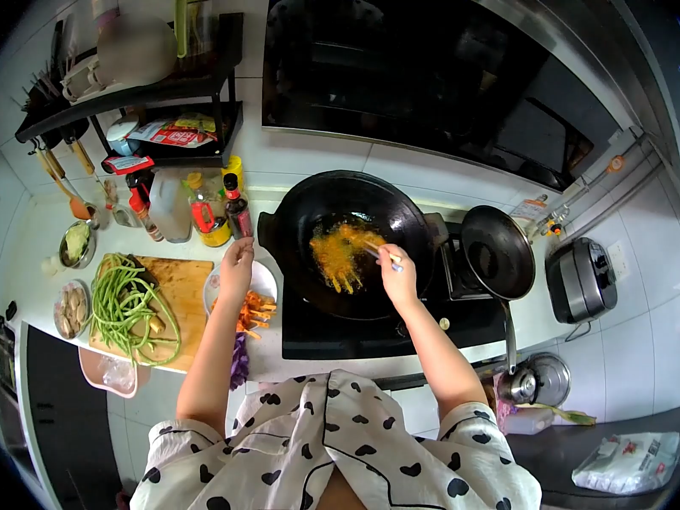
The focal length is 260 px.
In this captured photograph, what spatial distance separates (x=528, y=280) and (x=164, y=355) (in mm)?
1048

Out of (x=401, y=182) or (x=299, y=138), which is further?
(x=401, y=182)

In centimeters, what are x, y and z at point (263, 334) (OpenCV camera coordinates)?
(-18.8, 19.7, 60.3)

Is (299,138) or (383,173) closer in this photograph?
(299,138)

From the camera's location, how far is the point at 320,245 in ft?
2.070

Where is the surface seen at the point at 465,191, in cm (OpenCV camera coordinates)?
(41.8, -20.8, 77.7)

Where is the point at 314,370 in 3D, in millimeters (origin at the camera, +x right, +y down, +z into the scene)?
(-63, 285, 600)

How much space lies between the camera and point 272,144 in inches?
23.40

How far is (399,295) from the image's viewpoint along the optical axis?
0.457 meters

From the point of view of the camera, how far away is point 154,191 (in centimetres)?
48.3

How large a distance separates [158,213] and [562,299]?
1.394m

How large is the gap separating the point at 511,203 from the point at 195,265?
1071 mm

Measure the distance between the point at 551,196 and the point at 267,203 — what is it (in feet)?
3.674

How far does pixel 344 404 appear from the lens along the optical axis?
0.355 metres

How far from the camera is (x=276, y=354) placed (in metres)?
0.589

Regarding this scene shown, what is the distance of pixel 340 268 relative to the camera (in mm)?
615

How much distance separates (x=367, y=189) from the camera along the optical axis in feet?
2.133

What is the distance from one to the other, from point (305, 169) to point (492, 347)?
79.2 cm

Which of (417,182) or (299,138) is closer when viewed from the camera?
(299,138)

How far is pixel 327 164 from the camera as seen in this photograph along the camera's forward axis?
2.224 ft

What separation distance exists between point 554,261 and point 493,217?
1.428 ft
